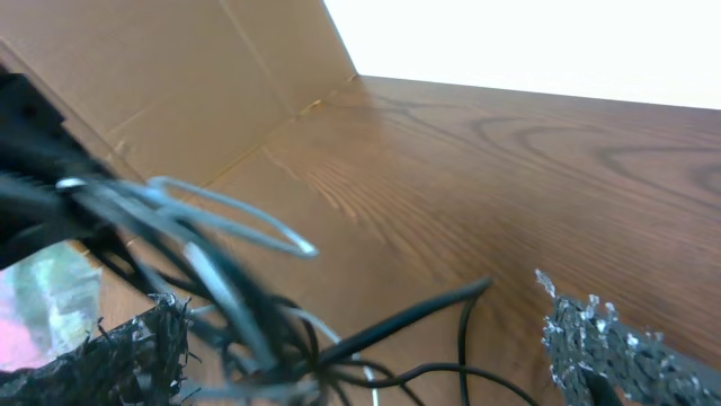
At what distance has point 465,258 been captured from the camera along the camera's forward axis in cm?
40.3

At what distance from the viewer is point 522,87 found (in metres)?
0.598

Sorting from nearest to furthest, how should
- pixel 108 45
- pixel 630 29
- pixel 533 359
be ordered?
pixel 533 359 < pixel 630 29 < pixel 108 45

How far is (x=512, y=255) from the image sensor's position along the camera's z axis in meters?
0.381

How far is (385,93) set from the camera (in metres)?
0.837

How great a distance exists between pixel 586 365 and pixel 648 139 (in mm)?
444

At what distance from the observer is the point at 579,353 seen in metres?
0.082

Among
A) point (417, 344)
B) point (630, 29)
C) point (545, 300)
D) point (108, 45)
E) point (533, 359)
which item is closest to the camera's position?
point (533, 359)

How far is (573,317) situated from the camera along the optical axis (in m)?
0.086

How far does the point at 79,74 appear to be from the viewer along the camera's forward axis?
0.726m

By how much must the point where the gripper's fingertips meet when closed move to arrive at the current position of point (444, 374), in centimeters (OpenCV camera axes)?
(7.8, 11.9, 22.7)

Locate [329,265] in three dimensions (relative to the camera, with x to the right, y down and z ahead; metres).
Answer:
(-0.037, 0.087, 0.495)

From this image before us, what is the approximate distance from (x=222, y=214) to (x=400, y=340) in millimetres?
514

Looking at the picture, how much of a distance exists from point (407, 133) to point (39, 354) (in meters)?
0.981

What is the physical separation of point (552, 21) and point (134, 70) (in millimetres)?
788

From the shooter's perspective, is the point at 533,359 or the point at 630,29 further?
the point at 630,29

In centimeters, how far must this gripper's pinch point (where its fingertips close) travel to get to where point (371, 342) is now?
30.6

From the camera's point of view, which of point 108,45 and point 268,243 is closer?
point 268,243

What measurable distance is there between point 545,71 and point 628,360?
57.4 cm

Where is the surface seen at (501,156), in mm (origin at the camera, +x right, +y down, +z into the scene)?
(199, -62, 502)

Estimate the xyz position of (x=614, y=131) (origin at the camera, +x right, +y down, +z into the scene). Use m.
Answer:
(0.314, -0.085, 0.442)

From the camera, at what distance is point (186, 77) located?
0.820 metres

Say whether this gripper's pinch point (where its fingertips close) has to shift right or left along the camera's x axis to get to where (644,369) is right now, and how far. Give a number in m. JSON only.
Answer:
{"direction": "right", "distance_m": 0.050}

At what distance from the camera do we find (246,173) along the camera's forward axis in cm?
85.8

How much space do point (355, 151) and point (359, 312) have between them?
359mm

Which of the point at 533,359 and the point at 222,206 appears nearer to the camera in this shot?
the point at 533,359

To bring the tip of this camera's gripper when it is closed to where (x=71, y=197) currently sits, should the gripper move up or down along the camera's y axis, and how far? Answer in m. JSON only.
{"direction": "up", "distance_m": 0.036}
